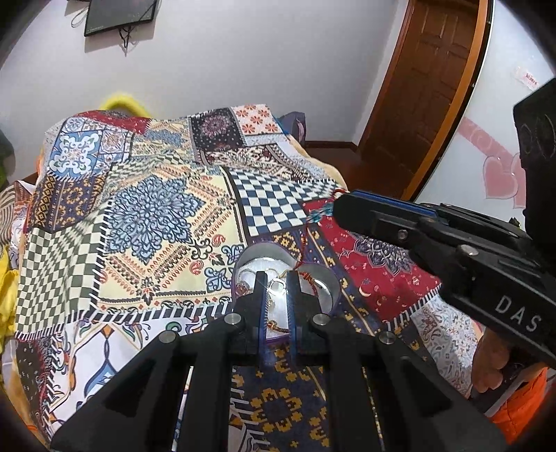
Does the point at [278, 318] sit beyond the 12cm mark from the camera?
A: No B: Yes
Answer: B
Give the 3D distance separating the point at [398, 385] and the point at [366, 151].
A: 107.4cm B: 216.5cm
Answer: B
Work out which of the point at [398, 385] and the point at [366, 151] is closer to the camera.
A: the point at [398, 385] B: the point at [366, 151]
Answer: A
